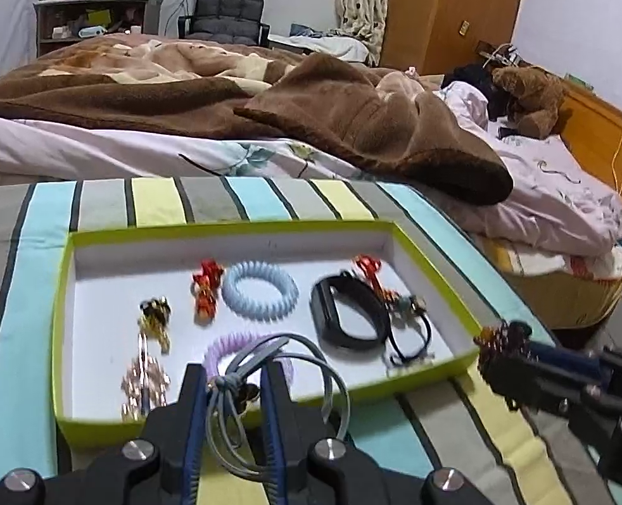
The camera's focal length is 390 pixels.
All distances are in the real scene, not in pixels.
Point (7,451) and point (156,330) sit about 11.8 centimeters from each other.
Relative to the camera, point (246,35) sits at a depth of 214.2 centimeters.
Measured from the camera, the farther of point (137,121) and point (156,330) is point (137,121).
Point (7,451) has a depth from the camera of 13.4 centimeters.
